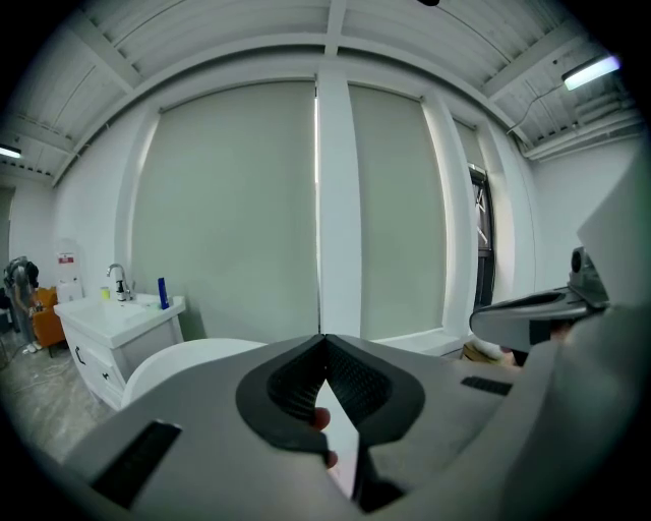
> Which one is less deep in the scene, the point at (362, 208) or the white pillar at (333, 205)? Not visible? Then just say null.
the white pillar at (333, 205)
